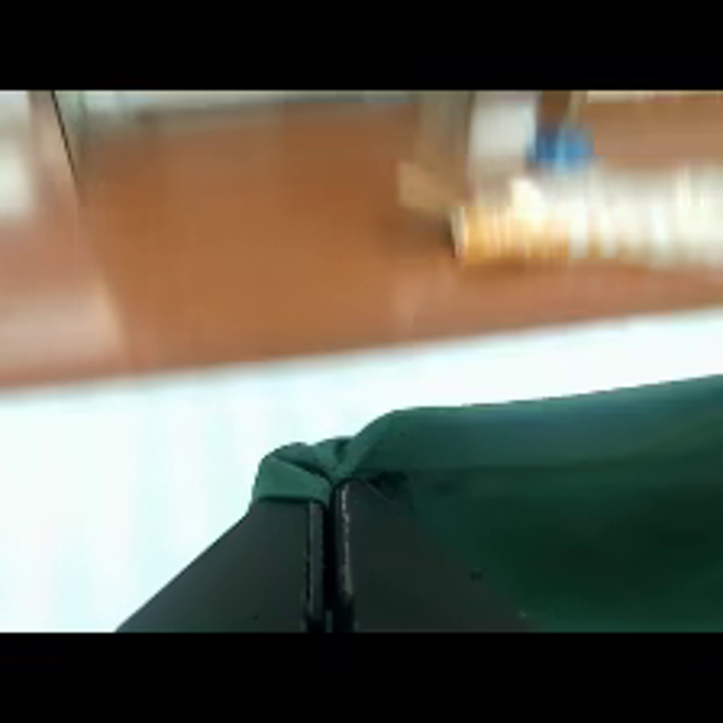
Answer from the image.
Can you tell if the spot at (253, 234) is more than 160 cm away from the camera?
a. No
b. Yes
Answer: a.
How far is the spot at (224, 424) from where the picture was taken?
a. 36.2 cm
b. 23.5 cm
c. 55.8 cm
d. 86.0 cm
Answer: d.
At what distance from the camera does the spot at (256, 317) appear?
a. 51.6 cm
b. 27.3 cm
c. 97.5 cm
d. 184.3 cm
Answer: c.
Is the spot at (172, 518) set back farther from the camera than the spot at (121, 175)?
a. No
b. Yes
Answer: a.
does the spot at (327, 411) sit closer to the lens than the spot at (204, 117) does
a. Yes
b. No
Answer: a.
